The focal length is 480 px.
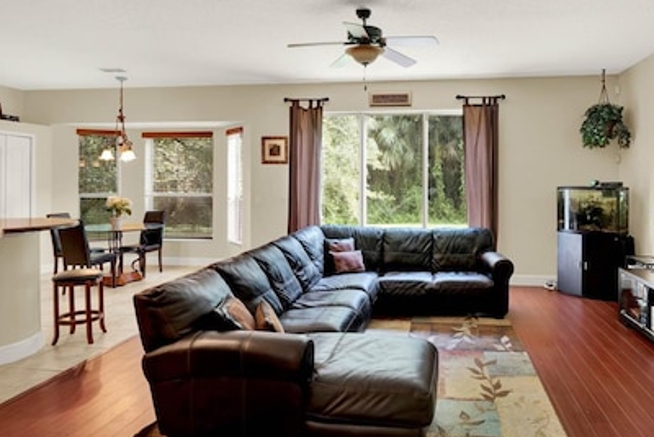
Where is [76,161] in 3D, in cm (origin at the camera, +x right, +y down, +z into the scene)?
(-379, -92, 793)

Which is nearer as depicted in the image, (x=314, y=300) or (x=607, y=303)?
(x=314, y=300)

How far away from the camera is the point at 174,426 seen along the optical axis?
267 centimetres

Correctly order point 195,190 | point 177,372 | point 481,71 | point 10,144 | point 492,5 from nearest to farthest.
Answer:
point 177,372 < point 492,5 < point 481,71 < point 10,144 < point 195,190

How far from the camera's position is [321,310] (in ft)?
12.2

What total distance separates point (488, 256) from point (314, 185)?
8.33 ft

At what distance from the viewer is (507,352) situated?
380 cm

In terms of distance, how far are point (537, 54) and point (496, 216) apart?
6.76 feet

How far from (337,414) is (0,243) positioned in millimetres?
2992

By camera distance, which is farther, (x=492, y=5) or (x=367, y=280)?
(x=367, y=280)

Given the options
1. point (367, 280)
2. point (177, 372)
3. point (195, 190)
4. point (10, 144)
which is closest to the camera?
point (177, 372)

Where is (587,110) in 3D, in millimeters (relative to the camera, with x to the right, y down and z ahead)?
(3246, -1337, 5548)

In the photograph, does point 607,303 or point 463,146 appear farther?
point 463,146

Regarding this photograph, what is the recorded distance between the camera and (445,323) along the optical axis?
463cm

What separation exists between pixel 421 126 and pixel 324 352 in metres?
4.27

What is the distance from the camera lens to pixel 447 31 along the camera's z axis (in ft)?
13.5

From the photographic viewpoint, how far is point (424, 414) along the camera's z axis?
7.69ft

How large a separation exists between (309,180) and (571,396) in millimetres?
4243

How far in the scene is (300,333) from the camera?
3291 millimetres

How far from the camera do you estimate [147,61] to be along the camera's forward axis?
219 inches

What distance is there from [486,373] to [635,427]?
3.30ft

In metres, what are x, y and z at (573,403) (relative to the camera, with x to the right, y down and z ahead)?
(1.54, 1.15, 2.94)

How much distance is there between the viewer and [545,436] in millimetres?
2594
